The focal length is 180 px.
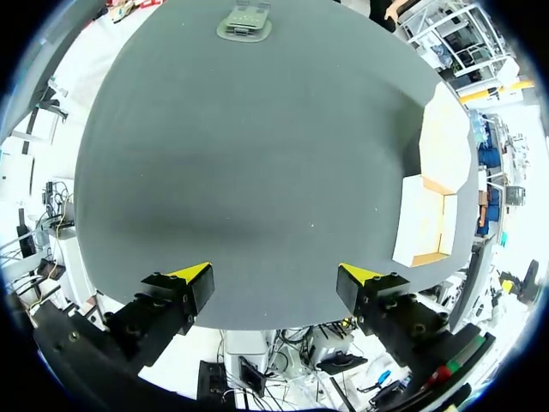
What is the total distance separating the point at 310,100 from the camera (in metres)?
0.21

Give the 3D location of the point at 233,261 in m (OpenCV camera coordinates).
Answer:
(-0.048, 0.069, 0.196)

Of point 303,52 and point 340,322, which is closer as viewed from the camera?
point 303,52

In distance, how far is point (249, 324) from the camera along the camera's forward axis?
20.4 cm

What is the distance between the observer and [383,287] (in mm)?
60

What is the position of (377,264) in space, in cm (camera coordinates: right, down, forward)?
(16.3, 10.1, 24.4)

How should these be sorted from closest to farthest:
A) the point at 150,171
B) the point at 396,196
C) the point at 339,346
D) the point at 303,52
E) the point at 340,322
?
the point at 150,171
the point at 303,52
the point at 396,196
the point at 339,346
the point at 340,322

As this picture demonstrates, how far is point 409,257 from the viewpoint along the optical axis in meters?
0.21

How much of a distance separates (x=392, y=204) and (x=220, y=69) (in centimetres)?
31.6

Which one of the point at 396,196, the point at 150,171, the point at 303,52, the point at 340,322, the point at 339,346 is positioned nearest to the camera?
the point at 150,171

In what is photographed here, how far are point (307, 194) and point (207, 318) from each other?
0.21 metres

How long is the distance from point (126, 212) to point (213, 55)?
23.3cm

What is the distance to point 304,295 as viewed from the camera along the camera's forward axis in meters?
0.22

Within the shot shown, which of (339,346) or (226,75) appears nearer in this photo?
(226,75)

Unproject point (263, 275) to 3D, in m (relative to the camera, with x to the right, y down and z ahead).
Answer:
(-0.015, 0.088, 0.205)

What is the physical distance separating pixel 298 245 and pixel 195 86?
0.23 meters

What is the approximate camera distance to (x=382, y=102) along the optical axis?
0.775 feet

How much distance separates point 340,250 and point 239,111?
0.711ft

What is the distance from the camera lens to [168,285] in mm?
65

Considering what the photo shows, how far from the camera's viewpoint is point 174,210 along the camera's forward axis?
0.18 meters

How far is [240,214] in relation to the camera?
19.6 centimetres

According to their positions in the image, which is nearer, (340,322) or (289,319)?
(289,319)

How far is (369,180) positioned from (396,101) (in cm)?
18.4
